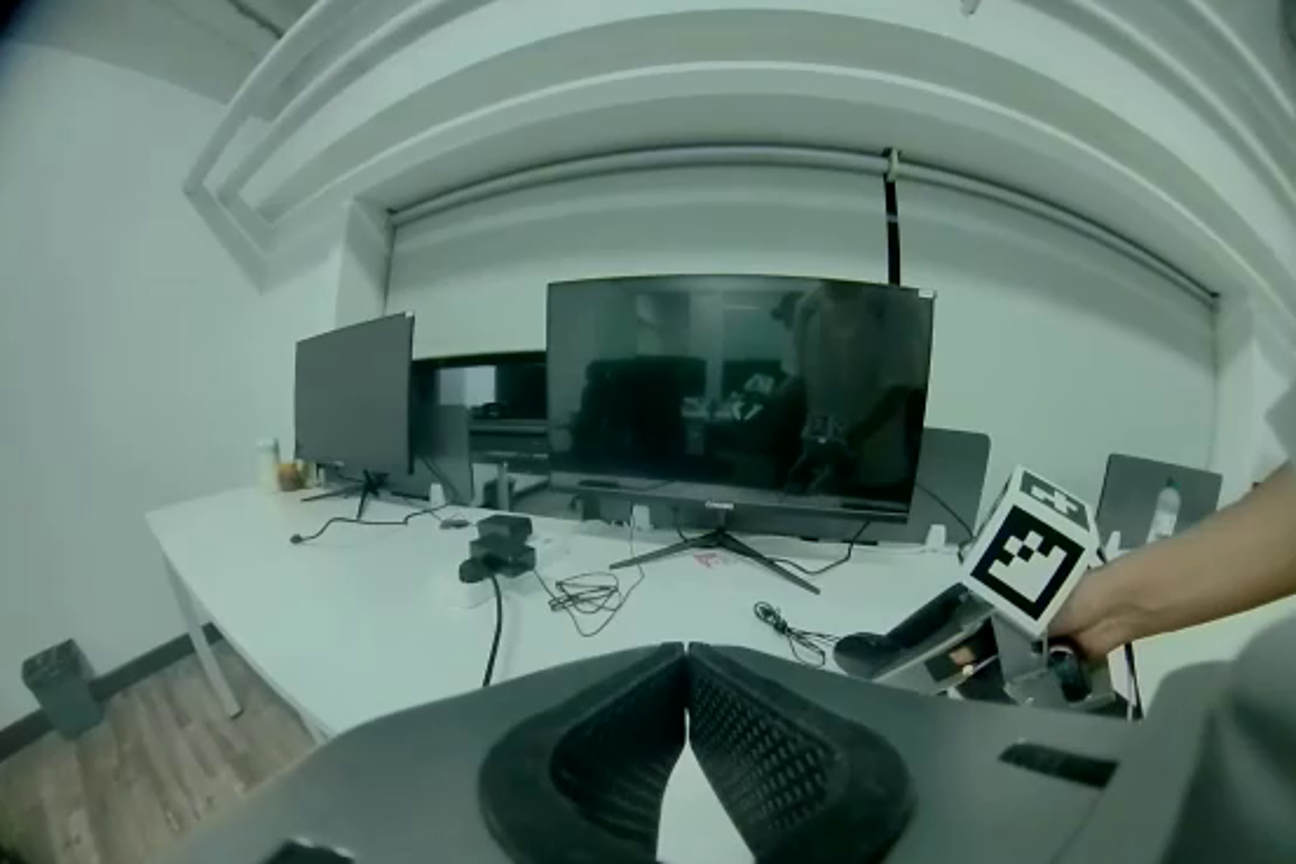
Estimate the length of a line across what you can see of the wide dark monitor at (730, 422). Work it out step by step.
Real size ≈ 35.9 cm
Edge pixels: (724, 506), (743, 277)
Size in pixels = √((743 - 724)² + (506 - 277)²) = 230 px
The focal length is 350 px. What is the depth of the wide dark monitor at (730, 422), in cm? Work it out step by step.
Distance from the camera = focal length · real size / size in pixels = 350 · 35.9 / 230 = 54.6 cm
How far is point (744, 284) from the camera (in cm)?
49.5
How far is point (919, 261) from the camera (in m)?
0.788
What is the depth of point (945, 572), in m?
0.557
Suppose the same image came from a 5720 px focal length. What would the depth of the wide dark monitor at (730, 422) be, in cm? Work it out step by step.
Distance from the camera = focal length · real size / size in pixels = 5720 · 35.9 / 230 = 892.8 cm
